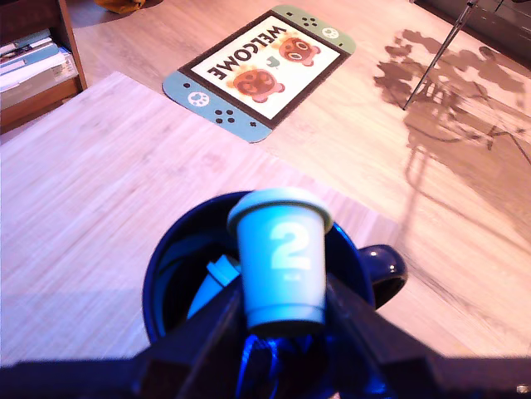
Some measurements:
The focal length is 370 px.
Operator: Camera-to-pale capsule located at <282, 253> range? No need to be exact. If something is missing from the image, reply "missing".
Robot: approximately 110 millimetres
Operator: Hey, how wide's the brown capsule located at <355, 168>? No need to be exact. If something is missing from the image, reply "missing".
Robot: missing
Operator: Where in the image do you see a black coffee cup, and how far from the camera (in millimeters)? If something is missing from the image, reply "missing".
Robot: <169, 274>, 143 millimetres
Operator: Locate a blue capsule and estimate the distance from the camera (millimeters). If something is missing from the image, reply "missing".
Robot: <214, 283>, 166 millimetres
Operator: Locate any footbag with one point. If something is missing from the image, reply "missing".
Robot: missing
